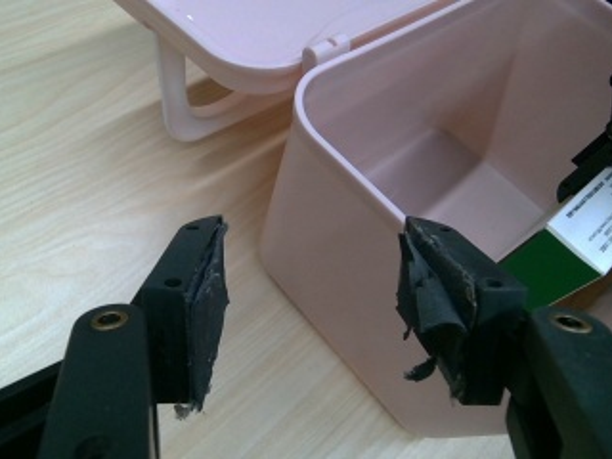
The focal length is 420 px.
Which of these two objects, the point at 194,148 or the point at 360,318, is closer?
the point at 360,318

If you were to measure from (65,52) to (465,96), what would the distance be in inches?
11.70

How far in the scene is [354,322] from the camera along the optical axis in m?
0.196

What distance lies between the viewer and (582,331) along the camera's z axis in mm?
69

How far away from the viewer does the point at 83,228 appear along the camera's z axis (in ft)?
0.768

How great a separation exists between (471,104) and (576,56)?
0.068 metres

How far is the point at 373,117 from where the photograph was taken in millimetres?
242

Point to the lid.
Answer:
[257,29]

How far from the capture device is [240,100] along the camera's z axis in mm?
270

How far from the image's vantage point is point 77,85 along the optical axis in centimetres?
28.4

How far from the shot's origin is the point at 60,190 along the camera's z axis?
24.2cm

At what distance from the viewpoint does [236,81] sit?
0.556ft

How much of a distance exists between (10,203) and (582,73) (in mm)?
352

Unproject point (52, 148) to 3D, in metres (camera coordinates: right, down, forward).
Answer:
(-0.163, -0.052, 0.255)

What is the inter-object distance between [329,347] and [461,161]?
0.187 meters

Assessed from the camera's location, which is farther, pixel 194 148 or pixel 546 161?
pixel 546 161

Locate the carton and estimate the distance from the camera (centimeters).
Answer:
(584, 238), 18.2 centimeters

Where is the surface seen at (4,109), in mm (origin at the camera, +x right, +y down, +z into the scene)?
(-200, -80, 259)

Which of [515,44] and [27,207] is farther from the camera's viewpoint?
[515,44]
